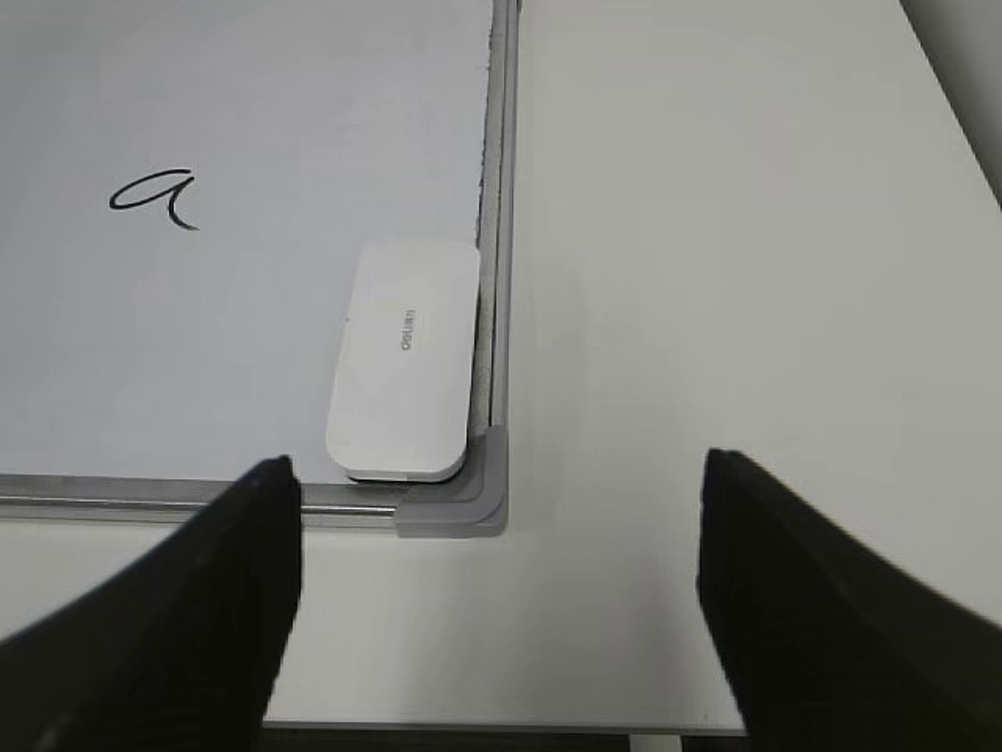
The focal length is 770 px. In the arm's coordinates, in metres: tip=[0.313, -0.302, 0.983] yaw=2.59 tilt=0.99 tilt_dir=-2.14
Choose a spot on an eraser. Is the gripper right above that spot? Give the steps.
Eraser: pixel (403, 381)
Spot straight below the gripper: (481, 702)
Offset right in the picture ≈ -0.034 m
Offset up in the picture ≈ 0.128 m
Picture right, in the arm's axes = (cos(yaw), sin(yaw)) = (cos(2.59), sin(2.59)) = (-0.852, 0.524)
Picture up, in the arm's axes = (-sin(yaw), cos(yaw)) = (-0.524, -0.852)
Move = offset right × picture right + offset up × picture up = -0.034 × (-0.852, 0.524) + 0.128 × (-0.524, -0.852) = (-0.038, -0.127) m
Goal = tip + move = (0.313, -0.302) + (-0.038, -0.127) = (0.275, -0.429) m
Length of the move = √((-0.038)² + (-0.127)²) = 0.133 m
Lined up (within 0.02 m)? 0.133 ≥ 0.02, so no
